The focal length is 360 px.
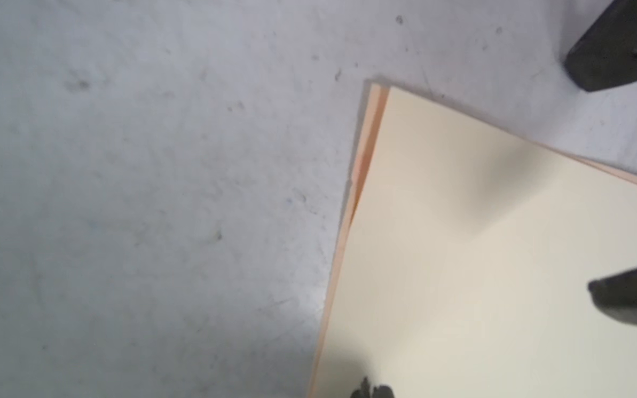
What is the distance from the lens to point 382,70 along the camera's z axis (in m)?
0.075

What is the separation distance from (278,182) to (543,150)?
7.3cm

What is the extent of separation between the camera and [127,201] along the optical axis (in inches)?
2.62

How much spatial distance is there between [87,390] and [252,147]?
2.03 inches

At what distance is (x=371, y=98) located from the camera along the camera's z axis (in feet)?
0.245

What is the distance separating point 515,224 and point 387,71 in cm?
5.6

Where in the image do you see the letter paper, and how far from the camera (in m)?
(487, 294), 0.097 m

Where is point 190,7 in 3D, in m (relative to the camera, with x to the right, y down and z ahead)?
(-0.021, -0.031, 0.064)

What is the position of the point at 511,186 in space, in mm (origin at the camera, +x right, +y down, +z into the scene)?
(52, -3, 92)

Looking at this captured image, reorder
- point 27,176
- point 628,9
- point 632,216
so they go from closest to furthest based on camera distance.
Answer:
point 27,176 < point 628,9 < point 632,216

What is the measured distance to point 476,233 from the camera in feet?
0.300

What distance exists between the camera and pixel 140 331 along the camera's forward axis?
72 millimetres

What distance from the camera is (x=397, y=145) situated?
0.078 metres

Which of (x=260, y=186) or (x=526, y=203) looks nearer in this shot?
(x=260, y=186)

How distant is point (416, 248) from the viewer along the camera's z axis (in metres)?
0.086

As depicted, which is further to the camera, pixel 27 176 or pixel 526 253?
pixel 526 253

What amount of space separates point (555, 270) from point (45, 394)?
127 millimetres

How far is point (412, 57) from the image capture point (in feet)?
0.254
